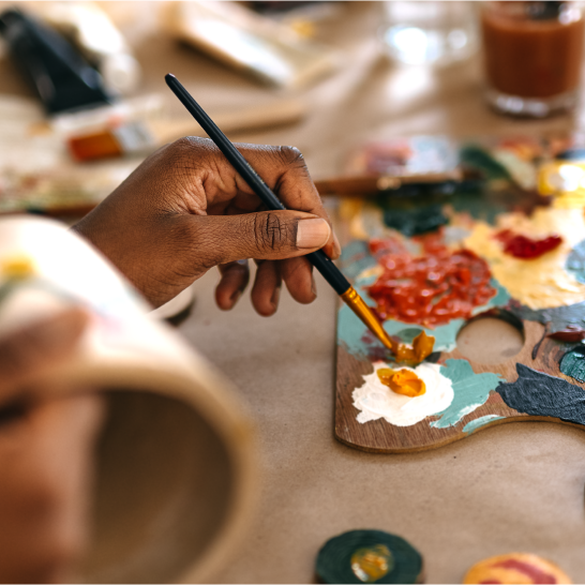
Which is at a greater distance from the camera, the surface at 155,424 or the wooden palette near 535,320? wooden palette near 535,320
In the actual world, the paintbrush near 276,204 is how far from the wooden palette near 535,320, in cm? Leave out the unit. 14.8
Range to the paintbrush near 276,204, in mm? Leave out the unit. 614
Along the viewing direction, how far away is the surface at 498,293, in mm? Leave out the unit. 658
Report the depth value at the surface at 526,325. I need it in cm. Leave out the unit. 63.1
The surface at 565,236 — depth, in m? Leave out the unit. 0.699
